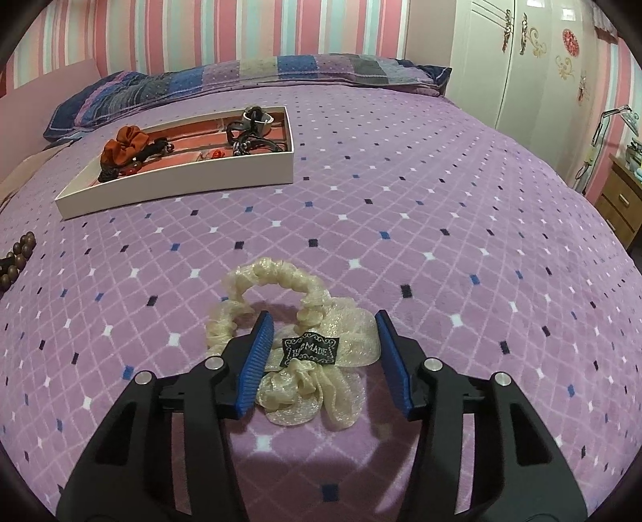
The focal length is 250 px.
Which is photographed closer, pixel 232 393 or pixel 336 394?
pixel 232 393

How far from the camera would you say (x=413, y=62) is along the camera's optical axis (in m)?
1.138

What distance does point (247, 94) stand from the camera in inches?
27.70

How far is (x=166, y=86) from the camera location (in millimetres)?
751

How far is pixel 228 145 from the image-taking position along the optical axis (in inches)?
12.68

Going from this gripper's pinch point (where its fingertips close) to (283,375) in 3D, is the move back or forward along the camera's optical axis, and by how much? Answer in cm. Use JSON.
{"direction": "back", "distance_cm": 3.8}

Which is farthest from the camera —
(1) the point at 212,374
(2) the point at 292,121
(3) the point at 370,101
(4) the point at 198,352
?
(3) the point at 370,101

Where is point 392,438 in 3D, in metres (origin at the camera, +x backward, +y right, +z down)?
(-0.082, 0.031, 0.078)

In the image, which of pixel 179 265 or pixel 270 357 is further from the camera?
pixel 179 265

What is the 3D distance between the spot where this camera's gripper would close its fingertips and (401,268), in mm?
64

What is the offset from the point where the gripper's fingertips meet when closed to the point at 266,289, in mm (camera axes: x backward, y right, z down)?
(-15, -33, -16)

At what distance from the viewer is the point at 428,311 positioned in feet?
0.428

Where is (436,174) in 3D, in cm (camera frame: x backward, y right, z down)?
(-27.2, 14.3, -10.0)

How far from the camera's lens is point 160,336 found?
0.372 ft

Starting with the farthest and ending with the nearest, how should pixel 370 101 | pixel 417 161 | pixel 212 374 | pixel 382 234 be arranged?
pixel 370 101, pixel 417 161, pixel 382 234, pixel 212 374

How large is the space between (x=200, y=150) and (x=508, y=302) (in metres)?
0.401

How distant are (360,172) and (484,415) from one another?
0.252 meters

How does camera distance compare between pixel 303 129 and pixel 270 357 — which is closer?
pixel 270 357

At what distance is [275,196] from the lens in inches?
8.79

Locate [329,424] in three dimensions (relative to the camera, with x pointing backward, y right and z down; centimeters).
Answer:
(-8.9, 0.4, 7.2)

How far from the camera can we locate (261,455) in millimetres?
77

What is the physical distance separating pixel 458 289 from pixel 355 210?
106 millimetres

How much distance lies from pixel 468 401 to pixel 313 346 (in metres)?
0.066

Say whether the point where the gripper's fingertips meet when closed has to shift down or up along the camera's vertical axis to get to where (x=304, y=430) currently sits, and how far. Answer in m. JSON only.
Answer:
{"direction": "down", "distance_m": 0.038}

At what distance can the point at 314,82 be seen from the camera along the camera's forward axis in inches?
33.64

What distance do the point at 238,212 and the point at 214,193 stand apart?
49 millimetres

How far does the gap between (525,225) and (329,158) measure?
0.809ft
